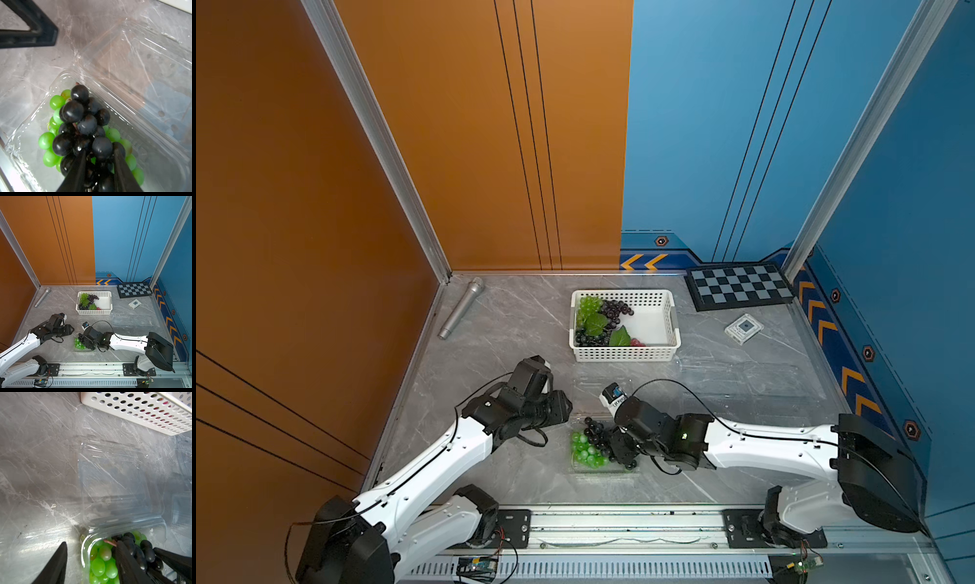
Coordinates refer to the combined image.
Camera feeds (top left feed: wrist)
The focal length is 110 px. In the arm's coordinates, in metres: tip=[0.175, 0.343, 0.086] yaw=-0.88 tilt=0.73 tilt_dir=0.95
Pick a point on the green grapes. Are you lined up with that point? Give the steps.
Green grapes: at (45, 140)
Going straight down, the gripper lands at: (100, 155)
Offset right in the picture: about -0.081 m
Offset up in the picture: about 0.004 m
Picture right, in the arm's axes = (cos(yaw), sin(yaw)) = (cos(-0.88), sin(-0.88)) = (0.637, -0.771)
Picture up, in the arm's axes = (-sin(yaw), cos(yaw)) = (0.771, 0.637)
Move = offset right * picture right + offset up * picture up = -0.081 * (0.637, -0.771) + 0.004 * (0.771, 0.637) = (-0.049, 0.065) m
Target = tip + move = (0.175, 0.343) + (-0.049, 0.065) = (0.126, 0.408) m
Length of the move = sqrt((-0.049)^2 + 0.065^2) = 0.081 m
Lined up (within 0.02 m)? 0.081 >= 0.02, so no
